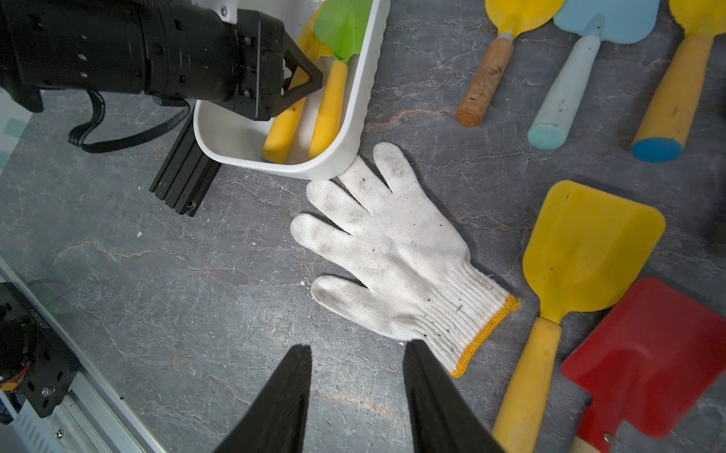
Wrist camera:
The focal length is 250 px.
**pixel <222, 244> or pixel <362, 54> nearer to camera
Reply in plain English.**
Pixel <362, 54> is nearer the lens.

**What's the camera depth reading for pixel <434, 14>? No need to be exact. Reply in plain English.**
Roughly 274 millimeters from the viewpoint.

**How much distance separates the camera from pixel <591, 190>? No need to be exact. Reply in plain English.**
It's about 199 millimeters away.

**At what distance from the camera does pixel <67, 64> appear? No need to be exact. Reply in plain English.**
Pixel <67, 64> sits about 130 millimeters away.

